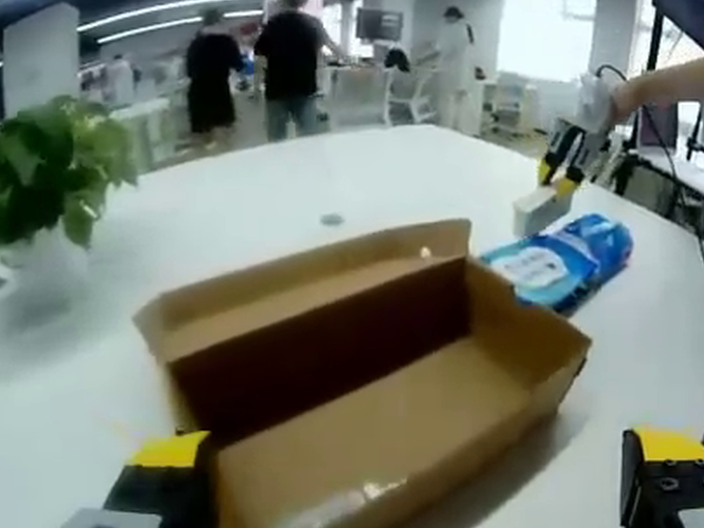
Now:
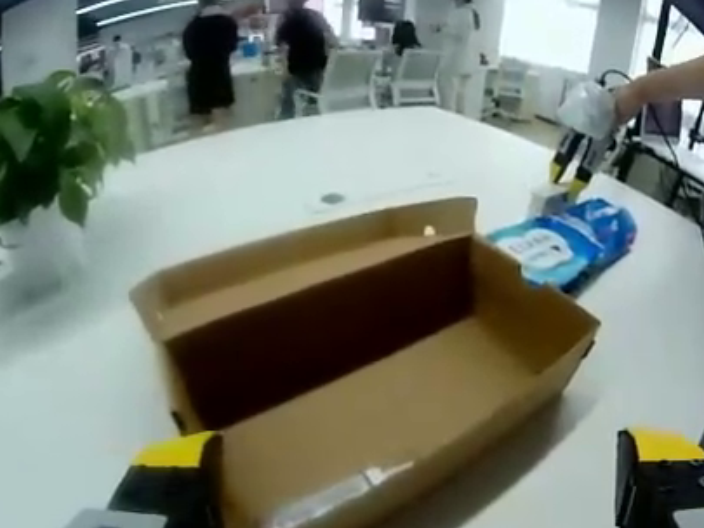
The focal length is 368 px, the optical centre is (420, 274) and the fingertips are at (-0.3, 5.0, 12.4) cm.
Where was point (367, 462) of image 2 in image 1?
[365, 478]
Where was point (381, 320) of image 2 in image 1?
[378, 341]
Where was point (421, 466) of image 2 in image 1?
[415, 482]
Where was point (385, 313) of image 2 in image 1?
[382, 334]
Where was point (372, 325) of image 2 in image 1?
[370, 346]
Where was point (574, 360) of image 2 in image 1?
[567, 378]
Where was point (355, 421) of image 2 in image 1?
[353, 438]
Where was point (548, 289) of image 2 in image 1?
[540, 309]
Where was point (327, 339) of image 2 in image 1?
[326, 360]
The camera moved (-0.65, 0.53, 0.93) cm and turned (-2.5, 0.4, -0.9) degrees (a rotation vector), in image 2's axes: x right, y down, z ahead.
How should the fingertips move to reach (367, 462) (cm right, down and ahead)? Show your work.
In image 1: (365, 478)
Lens distortion: too large to triangulate
Depth ≈ 24.3 cm
Right of the camera ≈ -3.9 cm
Down from the camera ≈ 13.8 cm
From the fingertips = (right, down, depth) − fingertips = (-3.9, 13.8, 24.3) − (-0.3, 5.0, 12.4) = (-3.6, 8.8, 11.9) cm
Would closing now pinch that exact spot? no
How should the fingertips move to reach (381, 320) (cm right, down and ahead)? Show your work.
In image 1: (378, 341)
Lens distortion: small
Without the rotation = (378, 341) rotated by (2.5, -0.4, 0.9) degrees = (375, 324)
Disparity in x = 375 − 381 = -6 px, too small to triangulate
Depth ≈ 32.3 cm
Right of the camera = (x − centre x) × depth / focal length = (381 − 420) × 32.3 / 368 = -3.4 cm
Down from the camera = (y − centre y) × depth / focal length = (320 − 274) × 32.3 / 368 = 4.0 cm
From the fingertips = (right, down, depth) − fingertips = (-3.4, 4.0, 32.3) − (-0.3, 5.0, 12.4) = (-3.1, -1.0, 19.9) cm
Would closing now pinch that exact spot? no
